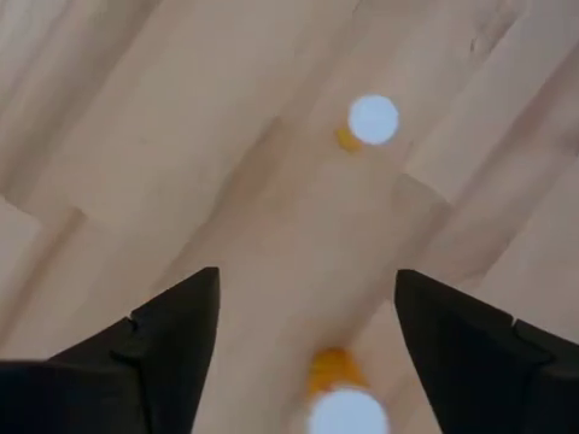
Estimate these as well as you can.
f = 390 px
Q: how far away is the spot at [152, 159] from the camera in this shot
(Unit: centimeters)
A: Looks like 27.4 cm.
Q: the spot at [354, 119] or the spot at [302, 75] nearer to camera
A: Closer: the spot at [354, 119]
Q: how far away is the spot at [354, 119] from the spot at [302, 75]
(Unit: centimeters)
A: That's roughly 7.6 cm.
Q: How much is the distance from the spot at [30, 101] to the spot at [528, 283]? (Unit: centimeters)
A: I get 38.0 cm.
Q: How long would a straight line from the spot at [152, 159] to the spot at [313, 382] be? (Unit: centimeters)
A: It's about 19.1 cm.
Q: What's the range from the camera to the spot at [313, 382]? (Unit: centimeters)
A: I'd say 26.6 cm.
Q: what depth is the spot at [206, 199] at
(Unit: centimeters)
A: About 27.8 cm.
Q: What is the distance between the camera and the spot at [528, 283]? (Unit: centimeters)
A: The depth is 28.5 cm.
